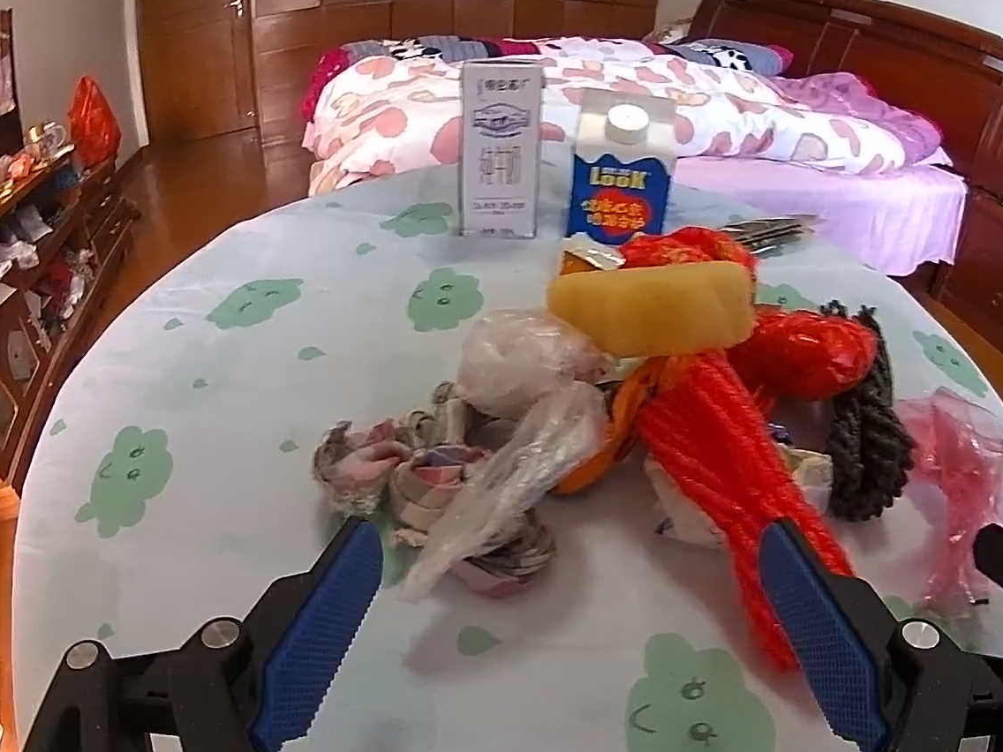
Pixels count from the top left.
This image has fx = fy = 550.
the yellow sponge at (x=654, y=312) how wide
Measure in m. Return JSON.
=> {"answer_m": 0.030}
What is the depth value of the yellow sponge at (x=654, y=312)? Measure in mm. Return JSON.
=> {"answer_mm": 177}
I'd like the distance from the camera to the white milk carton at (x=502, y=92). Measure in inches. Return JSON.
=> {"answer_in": 12.6}
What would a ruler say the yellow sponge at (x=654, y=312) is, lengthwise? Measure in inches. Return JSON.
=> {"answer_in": 2.7}
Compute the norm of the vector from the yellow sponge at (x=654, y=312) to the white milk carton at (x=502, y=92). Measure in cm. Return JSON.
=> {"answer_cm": 22.9}
